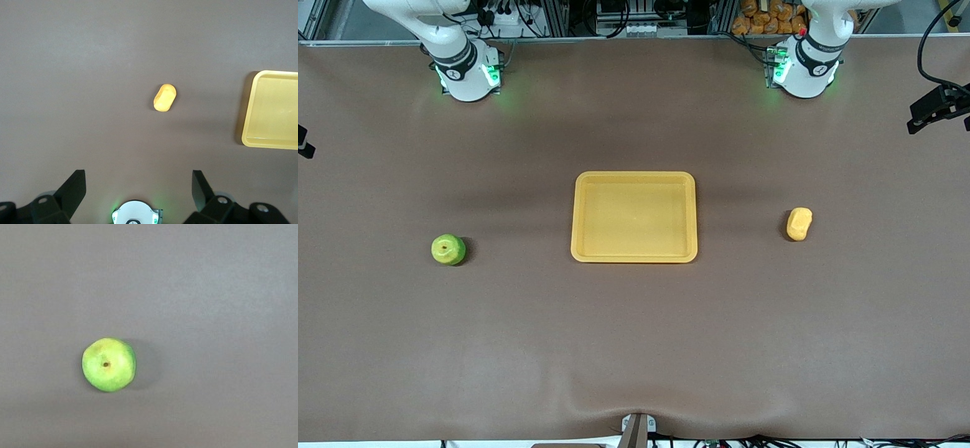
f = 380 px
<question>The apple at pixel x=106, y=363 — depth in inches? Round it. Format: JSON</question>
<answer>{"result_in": 22}</answer>
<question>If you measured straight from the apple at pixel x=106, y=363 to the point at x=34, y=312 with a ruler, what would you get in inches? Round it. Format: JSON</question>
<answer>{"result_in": 6}</answer>
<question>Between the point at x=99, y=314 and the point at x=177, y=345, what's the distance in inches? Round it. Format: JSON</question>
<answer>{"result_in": 5}</answer>
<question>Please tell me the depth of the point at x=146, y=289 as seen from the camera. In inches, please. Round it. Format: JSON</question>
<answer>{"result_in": 24}</answer>
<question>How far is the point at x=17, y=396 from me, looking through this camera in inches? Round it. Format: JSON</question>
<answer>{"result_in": 25}</answer>
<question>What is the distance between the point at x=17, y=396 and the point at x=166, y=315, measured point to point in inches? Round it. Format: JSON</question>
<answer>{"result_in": 11}</answer>
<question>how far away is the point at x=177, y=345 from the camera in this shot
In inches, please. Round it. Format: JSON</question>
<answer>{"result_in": 24}</answer>
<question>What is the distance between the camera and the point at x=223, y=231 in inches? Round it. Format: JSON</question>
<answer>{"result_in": 24}</answer>
